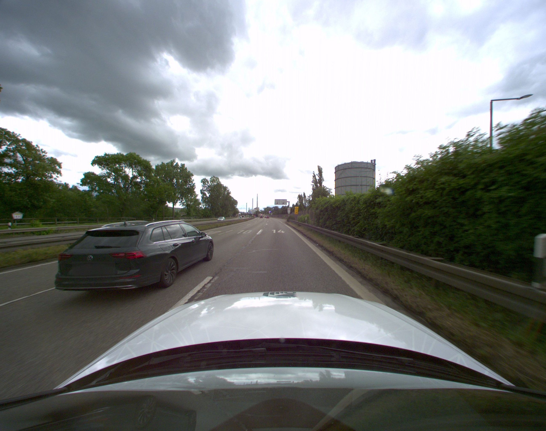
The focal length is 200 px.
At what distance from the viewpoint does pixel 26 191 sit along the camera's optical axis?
83.7ft

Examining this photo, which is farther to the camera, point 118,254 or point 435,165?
point 435,165

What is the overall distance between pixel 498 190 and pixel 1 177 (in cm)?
4023

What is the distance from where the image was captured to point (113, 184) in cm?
4196

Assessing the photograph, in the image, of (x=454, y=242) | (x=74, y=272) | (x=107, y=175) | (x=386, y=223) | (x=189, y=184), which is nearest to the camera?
(x=74, y=272)

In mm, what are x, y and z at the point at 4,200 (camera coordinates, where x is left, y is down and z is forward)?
(32367, -1642, 24295)

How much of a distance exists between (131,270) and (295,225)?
74.2 ft

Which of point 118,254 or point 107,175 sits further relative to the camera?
point 107,175

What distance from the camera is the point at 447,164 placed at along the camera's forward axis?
13.2ft

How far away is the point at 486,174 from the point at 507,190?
0.42m

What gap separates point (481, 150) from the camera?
373 cm

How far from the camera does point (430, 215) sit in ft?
14.8

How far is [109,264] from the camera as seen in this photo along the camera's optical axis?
3.06m

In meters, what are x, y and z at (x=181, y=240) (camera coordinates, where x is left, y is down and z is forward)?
(2.47, 0.66, 5.28)

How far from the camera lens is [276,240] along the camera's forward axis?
12623mm

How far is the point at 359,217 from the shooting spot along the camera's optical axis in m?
8.20

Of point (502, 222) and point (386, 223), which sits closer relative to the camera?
point (502, 222)

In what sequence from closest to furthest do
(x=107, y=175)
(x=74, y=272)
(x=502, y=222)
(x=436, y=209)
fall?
(x=74, y=272) < (x=502, y=222) < (x=436, y=209) < (x=107, y=175)

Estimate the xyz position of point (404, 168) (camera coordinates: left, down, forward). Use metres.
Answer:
(-2.96, -1.06, 4.75)

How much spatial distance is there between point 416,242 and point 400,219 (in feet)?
2.39

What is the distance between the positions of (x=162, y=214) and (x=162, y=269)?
67.9m

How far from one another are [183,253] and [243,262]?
2057mm

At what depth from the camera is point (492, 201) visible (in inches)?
124
